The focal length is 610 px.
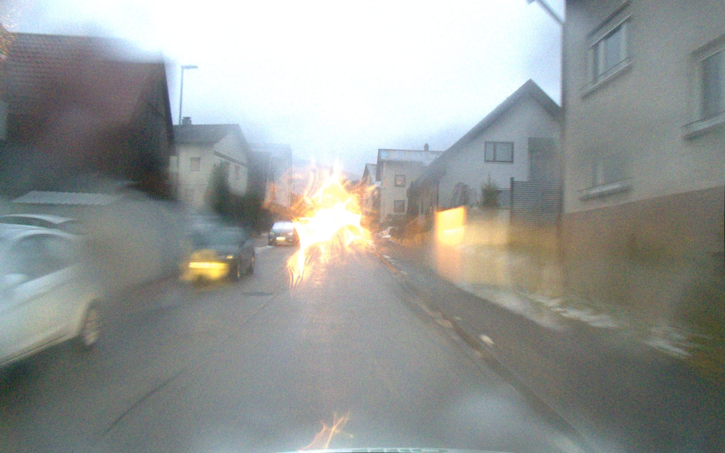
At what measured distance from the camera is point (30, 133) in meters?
19.9

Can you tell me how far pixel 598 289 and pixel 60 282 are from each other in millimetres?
9780

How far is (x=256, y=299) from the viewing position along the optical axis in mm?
12159

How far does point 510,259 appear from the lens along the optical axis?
20115mm

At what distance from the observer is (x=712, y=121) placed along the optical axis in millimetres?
10159

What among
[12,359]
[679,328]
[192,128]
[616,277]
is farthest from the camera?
[192,128]

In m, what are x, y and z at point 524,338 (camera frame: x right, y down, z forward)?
(1.97, 1.39, 7.69)

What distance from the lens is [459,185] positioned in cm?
3775

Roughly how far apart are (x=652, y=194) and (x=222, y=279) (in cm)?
1020

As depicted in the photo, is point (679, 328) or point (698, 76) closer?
point (679, 328)

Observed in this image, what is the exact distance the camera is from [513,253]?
1986cm

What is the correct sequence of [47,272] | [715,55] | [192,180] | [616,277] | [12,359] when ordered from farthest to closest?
[192,180], [616,277], [715,55], [47,272], [12,359]

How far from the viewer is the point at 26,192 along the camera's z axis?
20.9m

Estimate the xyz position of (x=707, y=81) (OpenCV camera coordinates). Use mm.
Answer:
(6030, -2392, 10842)

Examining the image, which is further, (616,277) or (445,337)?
(616,277)

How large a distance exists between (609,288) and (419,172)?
57351mm

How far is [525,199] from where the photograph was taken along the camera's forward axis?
20.8 metres

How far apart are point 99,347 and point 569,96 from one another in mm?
12718

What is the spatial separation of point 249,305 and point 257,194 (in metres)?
42.6

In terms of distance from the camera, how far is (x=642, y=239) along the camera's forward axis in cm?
1190

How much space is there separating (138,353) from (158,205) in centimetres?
2052

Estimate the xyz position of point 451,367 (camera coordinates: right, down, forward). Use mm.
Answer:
(878, 1460, 6474)

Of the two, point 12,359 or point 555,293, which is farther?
point 555,293
